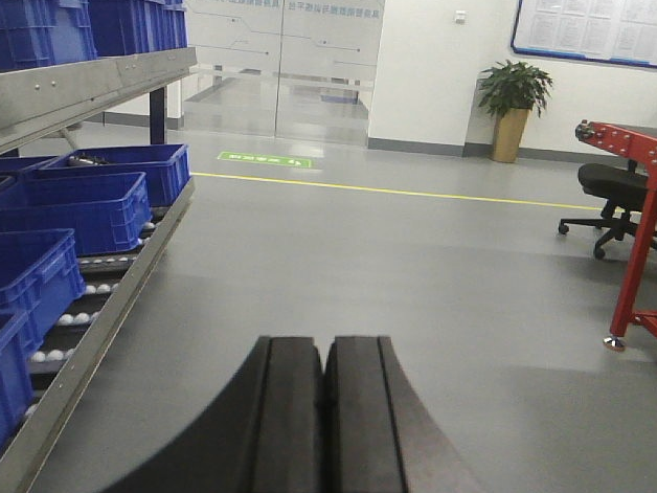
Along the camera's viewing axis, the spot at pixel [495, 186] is 159.9 inches out.
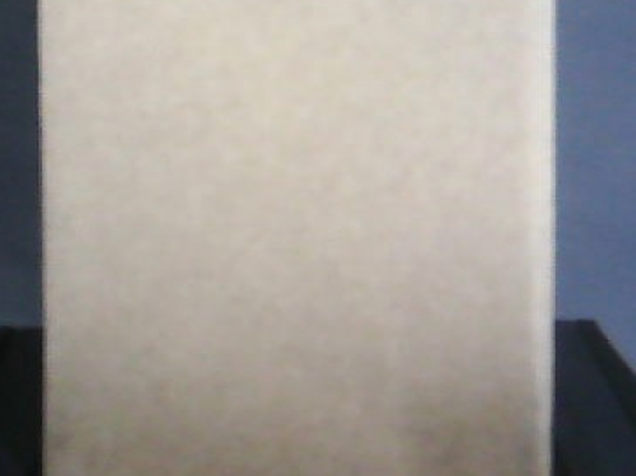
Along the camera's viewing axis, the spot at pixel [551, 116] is 3.3 inches out.
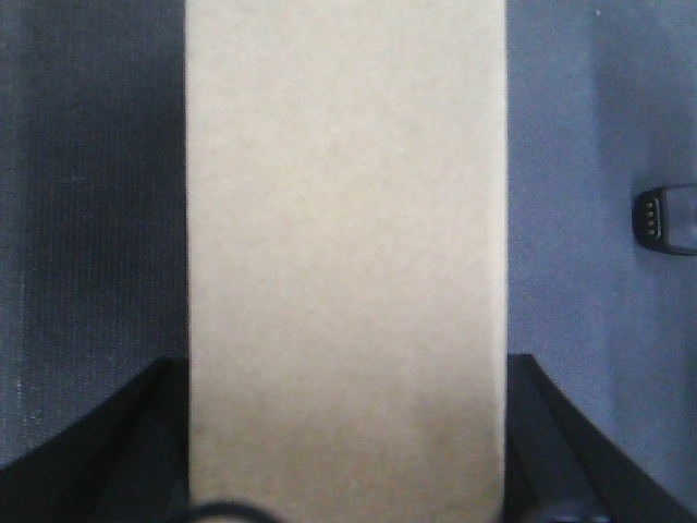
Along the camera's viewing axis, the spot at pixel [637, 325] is 15.0 inches out.
